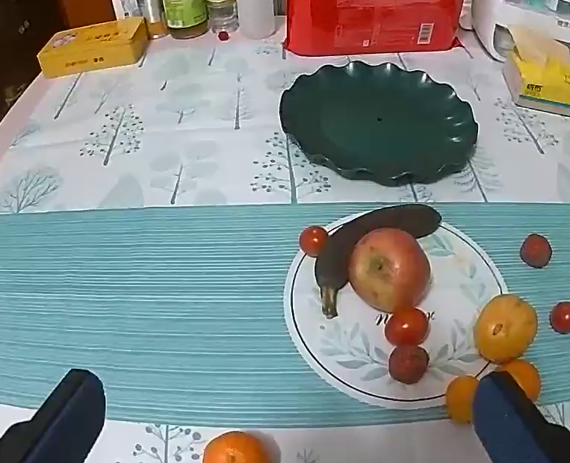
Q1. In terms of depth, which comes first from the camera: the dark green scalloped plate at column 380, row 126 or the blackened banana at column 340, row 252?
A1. blackened banana

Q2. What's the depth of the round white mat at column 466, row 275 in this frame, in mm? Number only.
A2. 407

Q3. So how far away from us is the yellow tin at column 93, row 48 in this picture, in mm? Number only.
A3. 682

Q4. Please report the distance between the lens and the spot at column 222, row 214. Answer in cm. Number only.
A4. 46.8

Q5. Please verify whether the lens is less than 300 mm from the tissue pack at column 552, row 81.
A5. no

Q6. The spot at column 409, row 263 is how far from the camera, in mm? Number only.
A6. 350

